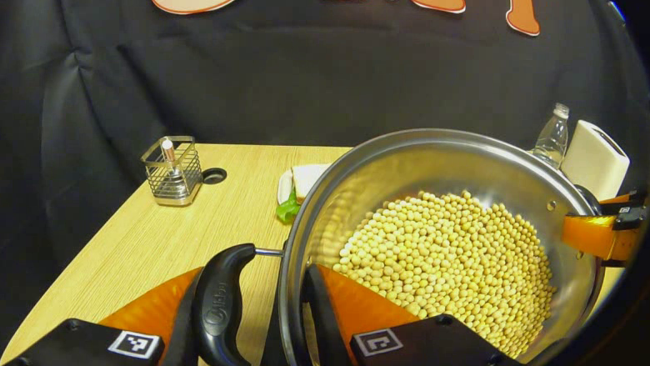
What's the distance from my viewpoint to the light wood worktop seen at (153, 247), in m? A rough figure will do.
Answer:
About 0.31 m from the camera.
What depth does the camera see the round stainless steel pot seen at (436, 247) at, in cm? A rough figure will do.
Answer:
Somewhere near 21 cm.
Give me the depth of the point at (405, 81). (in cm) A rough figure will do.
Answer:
Roughly 56 cm.
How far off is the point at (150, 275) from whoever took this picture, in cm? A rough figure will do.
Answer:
27 cm or so.
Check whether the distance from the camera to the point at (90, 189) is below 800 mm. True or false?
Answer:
True.
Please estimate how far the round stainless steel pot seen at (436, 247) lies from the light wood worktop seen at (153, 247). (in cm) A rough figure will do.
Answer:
It's about 35 cm.
